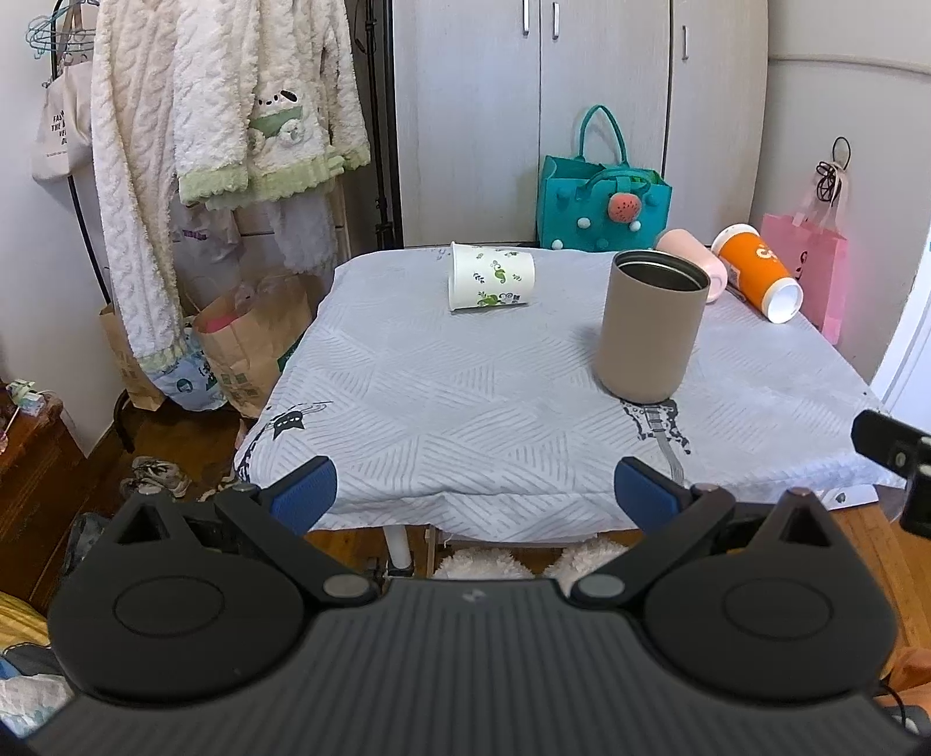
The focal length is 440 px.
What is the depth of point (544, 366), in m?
0.367
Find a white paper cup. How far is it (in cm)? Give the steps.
Position in the image: (486, 277)
Edge pixels: (449, 276), (534, 276)
Apparent size = 534 - 449 = 85 px
Physical size: about 8.4 cm
Depth = focal length * physical size / apparent size = 440 * 8.4 / 85 = 43.5 cm
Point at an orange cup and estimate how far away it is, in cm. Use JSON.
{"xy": [757, 274], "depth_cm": 45.1}
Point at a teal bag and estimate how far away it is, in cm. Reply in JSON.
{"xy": [589, 206], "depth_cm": 87.9}
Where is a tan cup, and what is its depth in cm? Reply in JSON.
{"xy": [657, 292], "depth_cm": 26.7}
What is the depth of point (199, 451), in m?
1.086
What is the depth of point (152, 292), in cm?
69.4
